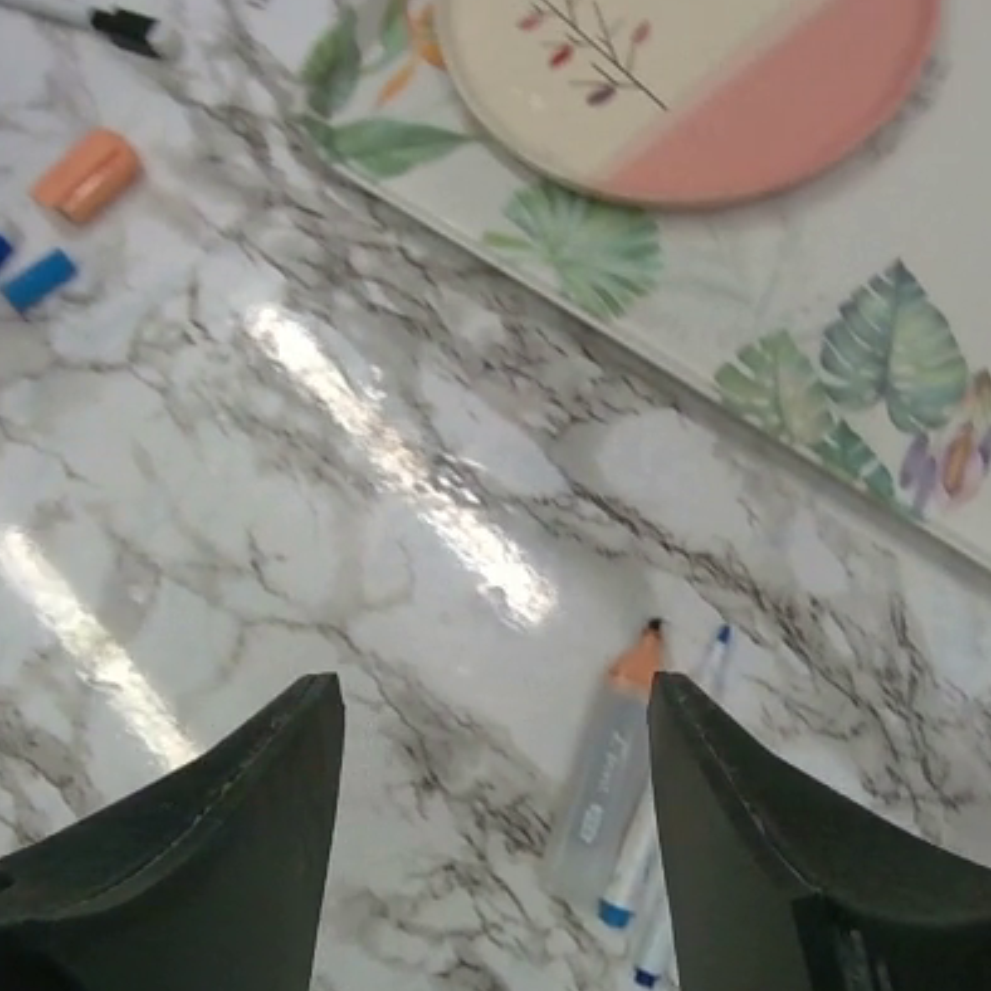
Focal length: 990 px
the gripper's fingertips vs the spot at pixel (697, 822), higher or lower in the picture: higher
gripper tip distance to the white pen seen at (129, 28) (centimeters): 41.7
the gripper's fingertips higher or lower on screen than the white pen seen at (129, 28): lower
